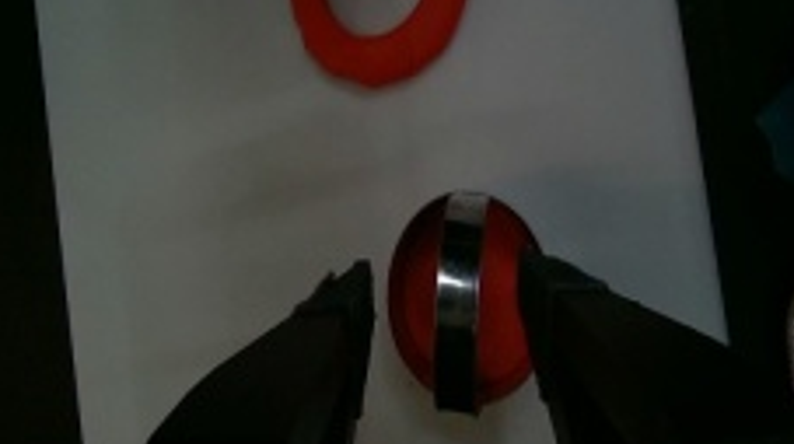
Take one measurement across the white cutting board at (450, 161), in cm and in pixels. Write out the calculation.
Actual size ≈ 25.6 cm
Edge pixels: (62, 204), (694, 135)
Apparent size = √((694 - 62)² + (204 - 135)²) = 636 px
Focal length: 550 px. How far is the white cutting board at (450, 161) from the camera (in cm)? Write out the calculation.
Depth = focal length × actual size / apparent size = 550 × 25.6 / 636 = 22.1 cm
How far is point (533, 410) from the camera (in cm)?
19.8
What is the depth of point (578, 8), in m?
0.199
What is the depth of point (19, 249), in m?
0.240
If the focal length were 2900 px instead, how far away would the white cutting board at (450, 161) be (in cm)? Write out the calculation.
Depth = focal length × actual size / apparent size = 2900 × 25.6 / 636 = 116.7 cm
